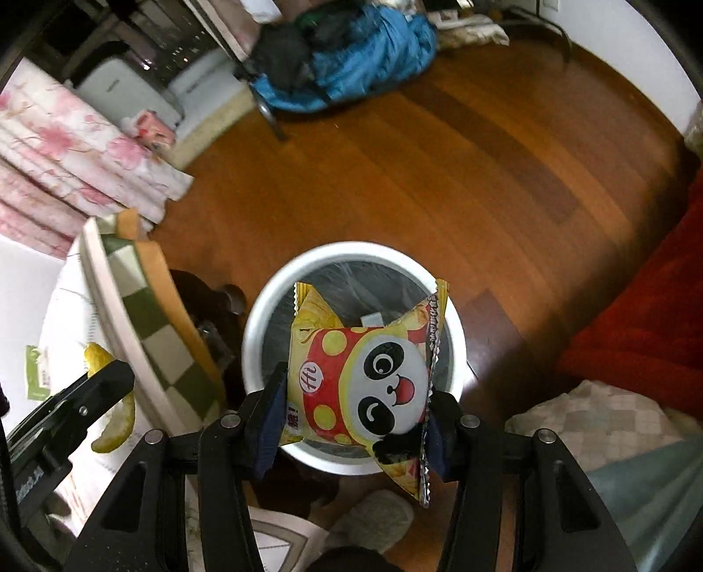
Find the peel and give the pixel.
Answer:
(117,423)

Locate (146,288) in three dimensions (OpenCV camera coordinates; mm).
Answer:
(-327, -18, 350)

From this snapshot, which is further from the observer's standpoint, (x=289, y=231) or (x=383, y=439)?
(x=289, y=231)

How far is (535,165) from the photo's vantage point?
19.59 inches

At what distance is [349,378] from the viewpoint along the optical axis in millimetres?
89

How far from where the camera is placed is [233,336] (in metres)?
0.609

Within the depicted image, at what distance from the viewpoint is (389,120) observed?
2.124 feet

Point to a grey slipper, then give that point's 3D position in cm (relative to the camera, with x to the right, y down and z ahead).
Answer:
(374, 519), at (4.8, 41.8, 39.0)

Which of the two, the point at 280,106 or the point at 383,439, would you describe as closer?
the point at 383,439

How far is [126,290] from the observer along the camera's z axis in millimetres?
302

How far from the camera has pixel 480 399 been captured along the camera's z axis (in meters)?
0.448

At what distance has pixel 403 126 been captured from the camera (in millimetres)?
628

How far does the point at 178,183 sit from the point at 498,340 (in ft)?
3.698

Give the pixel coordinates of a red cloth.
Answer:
(650, 317)

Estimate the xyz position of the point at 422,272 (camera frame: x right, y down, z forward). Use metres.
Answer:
(0.073, -0.027, 0.260)

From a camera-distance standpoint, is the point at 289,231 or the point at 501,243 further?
the point at 289,231

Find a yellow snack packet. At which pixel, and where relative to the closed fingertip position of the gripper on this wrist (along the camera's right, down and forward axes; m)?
[365, 379], offset (0.004, -0.010, -0.042)

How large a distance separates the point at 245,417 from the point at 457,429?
6.7 cm

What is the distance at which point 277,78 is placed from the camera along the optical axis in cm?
53.9

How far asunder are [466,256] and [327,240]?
0.310 metres

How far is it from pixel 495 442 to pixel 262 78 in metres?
0.932
